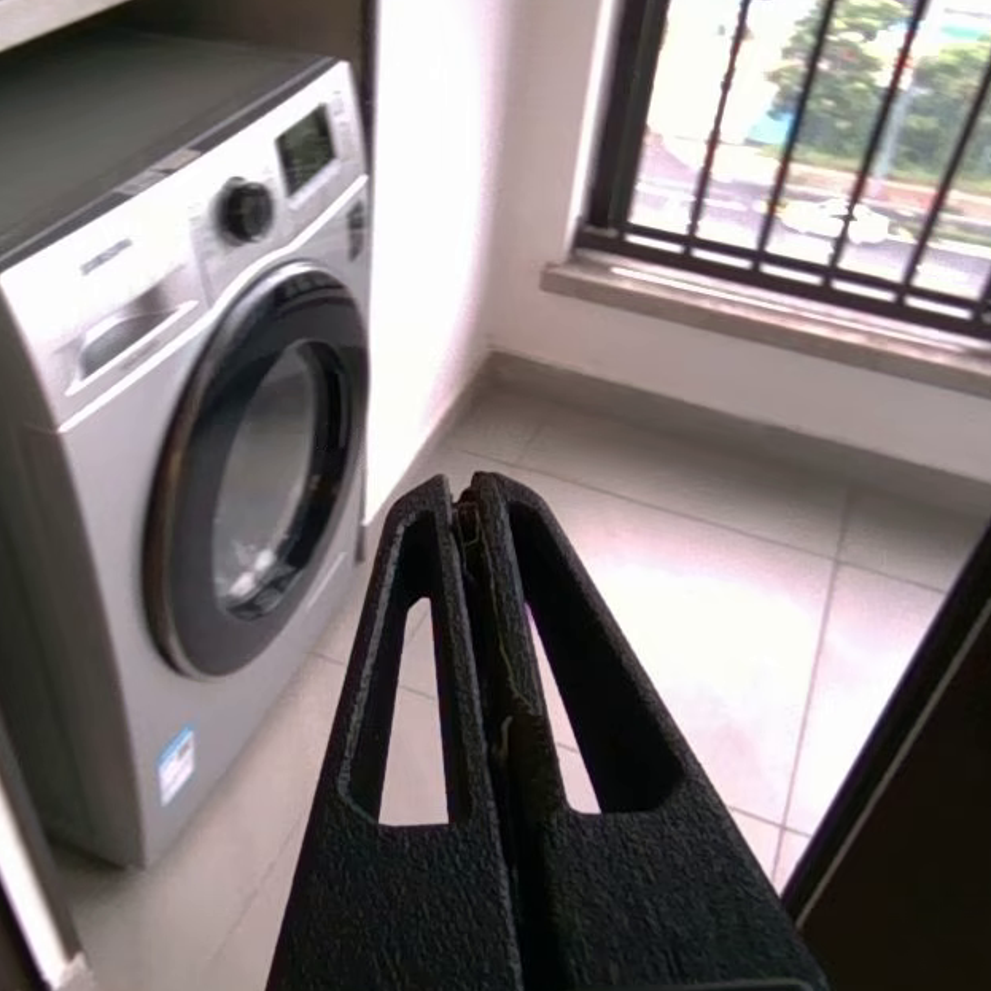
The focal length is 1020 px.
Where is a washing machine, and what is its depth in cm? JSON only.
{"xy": [156, 430], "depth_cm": 89.9}
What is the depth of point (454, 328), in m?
1.684
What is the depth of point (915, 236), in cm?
156.6
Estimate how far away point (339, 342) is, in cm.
113.5
